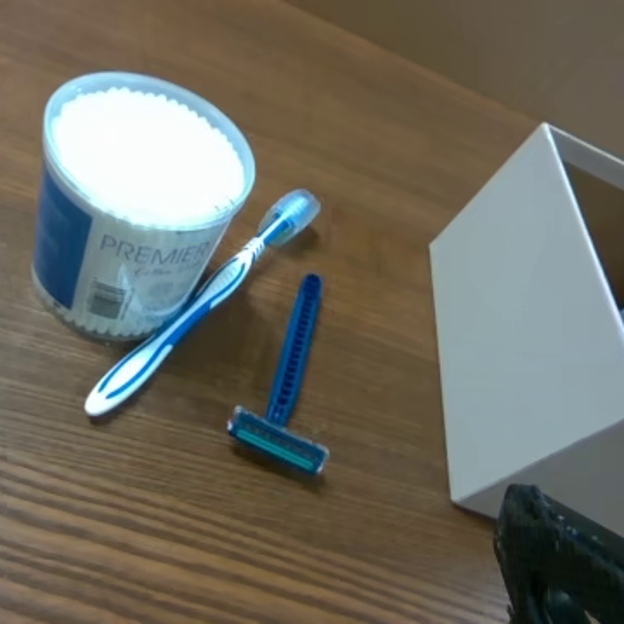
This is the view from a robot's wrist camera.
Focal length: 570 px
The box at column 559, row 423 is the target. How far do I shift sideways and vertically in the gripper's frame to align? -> 129mm to the right and 63mm down
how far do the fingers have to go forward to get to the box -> About 107mm
